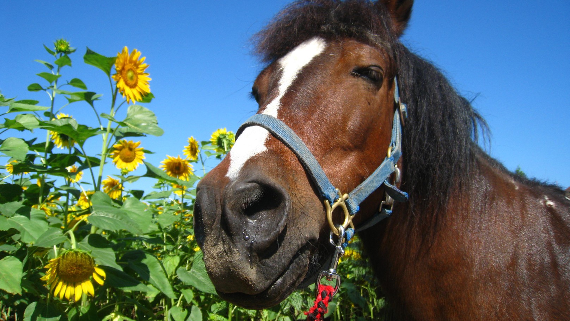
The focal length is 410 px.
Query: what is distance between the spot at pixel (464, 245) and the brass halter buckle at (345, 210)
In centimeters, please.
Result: about 22.0 centimeters
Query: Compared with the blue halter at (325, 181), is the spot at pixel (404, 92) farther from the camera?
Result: yep
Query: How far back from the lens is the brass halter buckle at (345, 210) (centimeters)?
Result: about 52.8 centimeters
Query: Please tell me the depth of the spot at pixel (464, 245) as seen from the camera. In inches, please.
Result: about 24.2 inches
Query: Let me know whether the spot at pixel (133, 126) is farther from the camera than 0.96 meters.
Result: nope
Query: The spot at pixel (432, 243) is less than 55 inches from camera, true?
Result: yep
